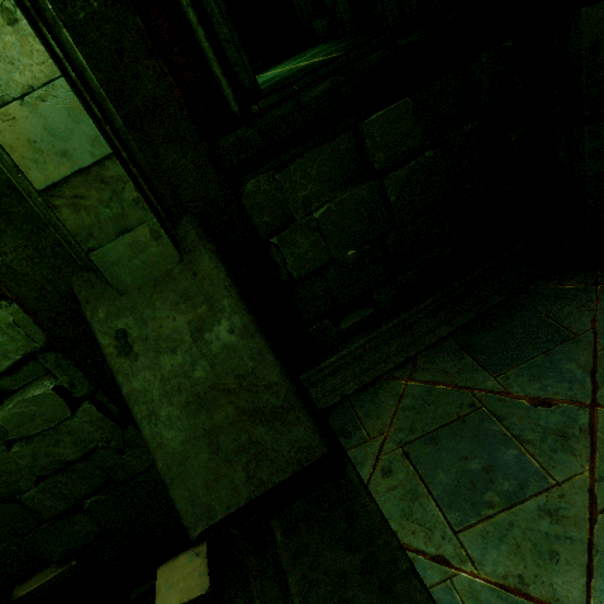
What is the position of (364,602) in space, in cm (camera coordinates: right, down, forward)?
(33, 164, 231)

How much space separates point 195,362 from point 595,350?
9.01ft

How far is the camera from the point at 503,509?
243 centimetres

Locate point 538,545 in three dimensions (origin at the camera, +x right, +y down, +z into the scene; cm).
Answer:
(122, 126, 224)

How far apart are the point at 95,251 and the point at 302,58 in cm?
338

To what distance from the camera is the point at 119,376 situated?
2460 millimetres

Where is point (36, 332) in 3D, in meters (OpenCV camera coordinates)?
(-1.85, 0.21, 2.71)

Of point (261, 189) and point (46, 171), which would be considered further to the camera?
point (261, 189)

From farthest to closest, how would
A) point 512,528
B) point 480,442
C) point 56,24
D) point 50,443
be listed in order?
1. point 50,443
2. point 480,442
3. point 512,528
4. point 56,24

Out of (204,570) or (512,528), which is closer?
(512,528)

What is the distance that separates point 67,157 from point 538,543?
325 centimetres

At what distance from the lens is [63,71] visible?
199 cm

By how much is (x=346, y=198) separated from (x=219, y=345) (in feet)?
4.91

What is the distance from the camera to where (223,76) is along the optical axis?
2682 mm

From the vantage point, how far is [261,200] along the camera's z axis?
9.58 ft

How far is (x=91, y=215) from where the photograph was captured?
2.29m

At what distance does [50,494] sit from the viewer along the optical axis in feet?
10.7

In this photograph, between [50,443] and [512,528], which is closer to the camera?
[512,528]

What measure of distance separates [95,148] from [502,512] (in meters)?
3.07

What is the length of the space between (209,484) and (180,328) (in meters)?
0.93

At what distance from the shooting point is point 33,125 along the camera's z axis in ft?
6.59

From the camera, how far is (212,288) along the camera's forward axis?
2565 mm

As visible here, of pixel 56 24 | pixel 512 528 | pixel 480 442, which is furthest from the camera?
pixel 480 442
